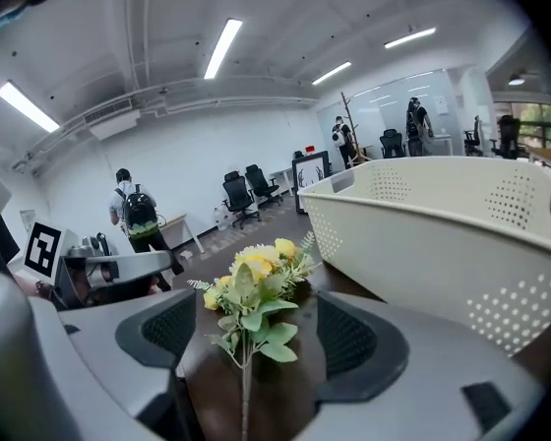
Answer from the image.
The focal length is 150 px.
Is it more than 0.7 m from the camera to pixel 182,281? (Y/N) N
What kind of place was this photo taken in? It looks like an office with white walls, desks and black swivel chairs.
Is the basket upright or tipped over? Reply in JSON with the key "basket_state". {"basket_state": "upright"}
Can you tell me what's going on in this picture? A gripper's open jaws are on either side of a sprig of yellow flowers with green leaves, next to a cream plastic basket, while people wearing backpacks stand in the office behind.
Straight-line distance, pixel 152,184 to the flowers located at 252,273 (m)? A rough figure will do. 3.6 m
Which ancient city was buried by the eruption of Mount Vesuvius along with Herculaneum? Pompeii was buried by the eruption in AD 79.
